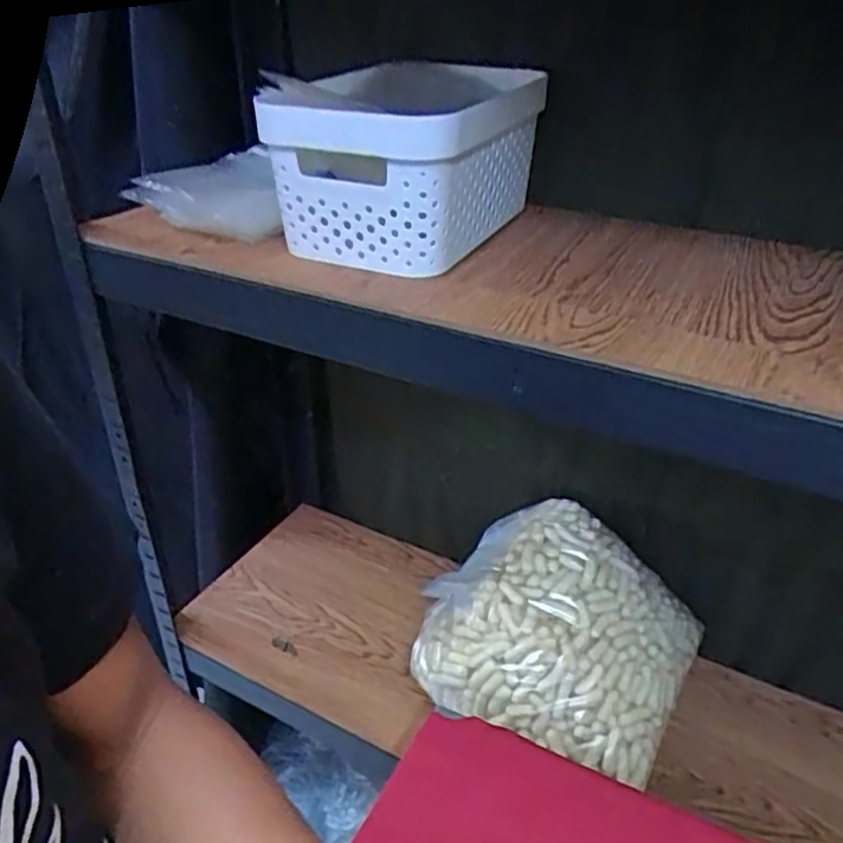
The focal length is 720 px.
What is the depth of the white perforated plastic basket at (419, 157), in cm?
63.4
